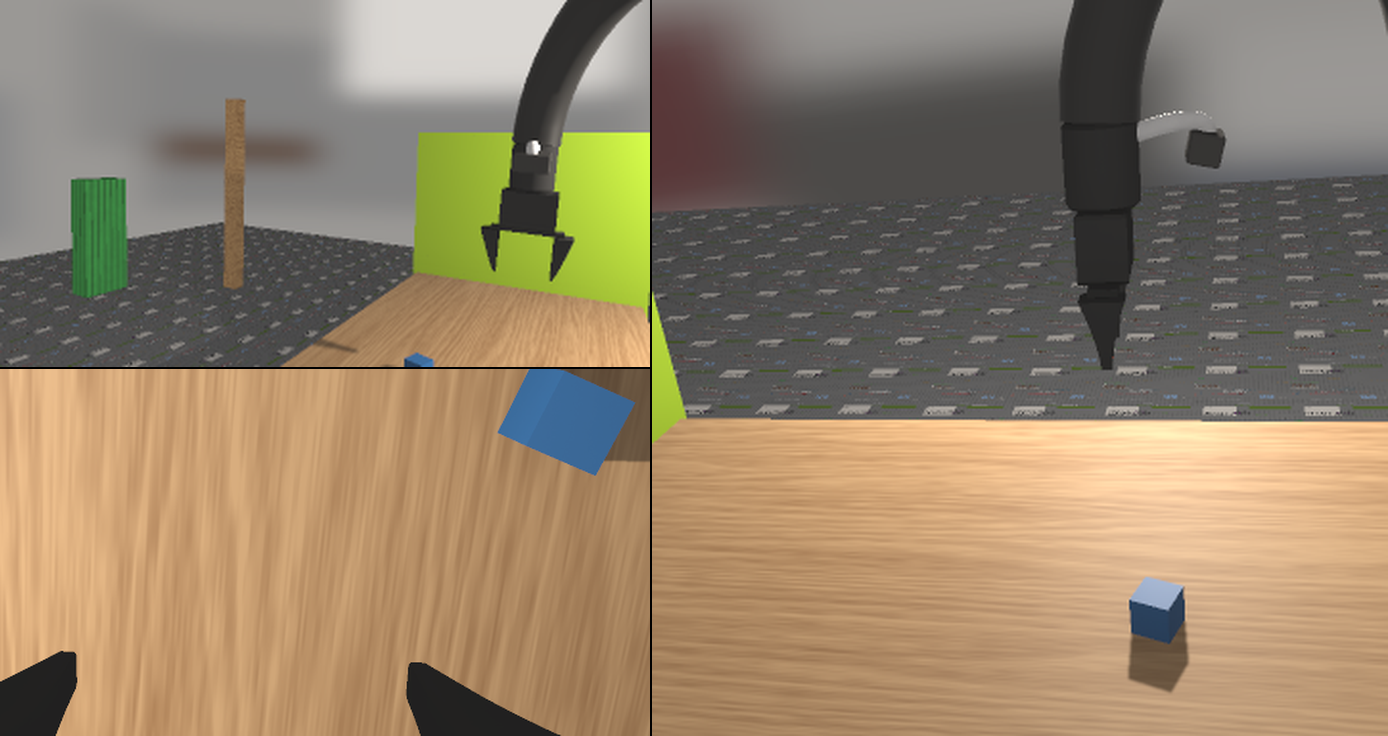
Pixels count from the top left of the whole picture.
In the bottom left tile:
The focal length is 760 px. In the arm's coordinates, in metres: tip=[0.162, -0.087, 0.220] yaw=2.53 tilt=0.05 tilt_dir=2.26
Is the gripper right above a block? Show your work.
Block: pixel (565, 417)
Spot straight below the gripper: (228, 487)
Gap right in the image ≈ 0.129 m
Gap up in the image ≈ 0.038 m
Image right, in the arm's axes = (cos(yaw), sin(yaw)) = (cos(2.53), sin(2.53)) = (-0.819, 0.574)
Image up, in the arm's axes = (-sin(yaw), cos(yaw)) = (-0.574, -0.819)
Move = gap right * image right + gap up * image up = 0.129 * (-0.819, 0.574) + 0.038 * (-0.574, -0.819) = (-0.127, 0.043) m
Target = tip + move = (0.162, -0.087) + (-0.127, 0.043) = (0.035, -0.044) m
Distance to move = sqrt((-0.127)^2 + 0.043^2) = 0.134 m
Lined up (within 0.02 m)? 0.134 >= 0.02, so no
